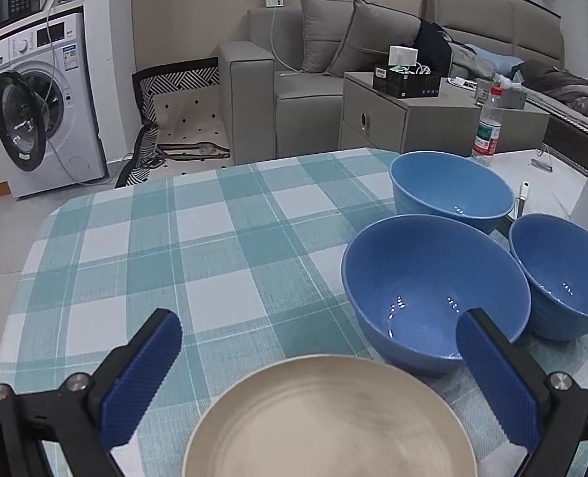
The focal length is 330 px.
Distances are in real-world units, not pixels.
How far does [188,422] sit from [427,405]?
7.62 inches

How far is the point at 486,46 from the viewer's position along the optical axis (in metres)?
1.894

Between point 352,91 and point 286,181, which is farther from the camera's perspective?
point 352,91

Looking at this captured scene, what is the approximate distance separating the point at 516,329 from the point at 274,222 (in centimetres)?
32.7

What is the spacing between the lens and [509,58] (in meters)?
1.671

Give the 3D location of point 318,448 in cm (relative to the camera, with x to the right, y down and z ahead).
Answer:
(1.6, 16.3, 21.6)

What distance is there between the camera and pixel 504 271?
0.864 ft

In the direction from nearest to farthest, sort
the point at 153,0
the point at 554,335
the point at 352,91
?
the point at 554,335 → the point at 352,91 → the point at 153,0

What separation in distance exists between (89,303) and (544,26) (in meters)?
3.621

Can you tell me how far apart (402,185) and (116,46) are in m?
1.489

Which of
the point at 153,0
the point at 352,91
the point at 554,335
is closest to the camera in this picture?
the point at 554,335

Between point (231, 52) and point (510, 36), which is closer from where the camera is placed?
point (231, 52)

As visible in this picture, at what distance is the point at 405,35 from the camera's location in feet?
4.504

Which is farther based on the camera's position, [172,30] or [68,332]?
[172,30]

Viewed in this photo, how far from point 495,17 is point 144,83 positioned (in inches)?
102.91

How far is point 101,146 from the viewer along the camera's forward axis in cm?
137.6

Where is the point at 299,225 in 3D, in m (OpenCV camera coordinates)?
(0.008, -0.017, 0.444)

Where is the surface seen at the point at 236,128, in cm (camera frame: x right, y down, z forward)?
(-24.4, -45.0, 130.0)

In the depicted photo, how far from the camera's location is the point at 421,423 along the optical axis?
0.219 metres

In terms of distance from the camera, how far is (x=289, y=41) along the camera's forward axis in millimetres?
1633

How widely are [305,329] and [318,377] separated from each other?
71mm

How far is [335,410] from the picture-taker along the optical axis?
0.237 metres

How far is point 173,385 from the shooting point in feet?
0.857
